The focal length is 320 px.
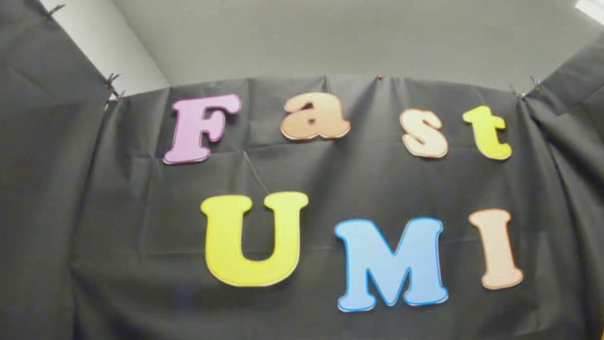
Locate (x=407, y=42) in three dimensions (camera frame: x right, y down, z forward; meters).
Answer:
(0.915, -1.360, 2.483)

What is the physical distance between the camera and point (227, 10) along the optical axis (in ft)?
7.589

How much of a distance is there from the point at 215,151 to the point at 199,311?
657 mm

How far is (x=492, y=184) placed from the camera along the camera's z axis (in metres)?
1.052

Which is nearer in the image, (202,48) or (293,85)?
(293,85)

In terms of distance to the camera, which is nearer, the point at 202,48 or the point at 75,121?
the point at 75,121

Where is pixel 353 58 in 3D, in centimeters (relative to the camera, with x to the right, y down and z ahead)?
(47.2, -120.9, 273.2)

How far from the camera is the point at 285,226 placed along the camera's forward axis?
0.952 m

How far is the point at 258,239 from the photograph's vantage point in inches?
36.90

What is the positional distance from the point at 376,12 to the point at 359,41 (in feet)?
1.236

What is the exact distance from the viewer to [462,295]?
82.7cm

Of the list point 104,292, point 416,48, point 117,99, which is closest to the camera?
point 104,292

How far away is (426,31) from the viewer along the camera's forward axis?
2333 millimetres

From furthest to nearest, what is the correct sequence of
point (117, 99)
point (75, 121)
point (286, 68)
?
point (286, 68)
point (117, 99)
point (75, 121)

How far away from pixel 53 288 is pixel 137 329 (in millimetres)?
336

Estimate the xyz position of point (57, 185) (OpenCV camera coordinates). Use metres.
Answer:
(-0.859, -0.003, 0.858)

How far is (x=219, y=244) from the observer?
923 millimetres

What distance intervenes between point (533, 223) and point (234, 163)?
1.169 m

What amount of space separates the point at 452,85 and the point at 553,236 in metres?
0.867

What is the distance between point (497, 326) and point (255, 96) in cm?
136.7

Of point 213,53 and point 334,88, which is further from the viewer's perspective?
point 213,53

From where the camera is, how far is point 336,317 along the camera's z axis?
31.84 inches

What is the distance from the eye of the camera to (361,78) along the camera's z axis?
4.340 feet
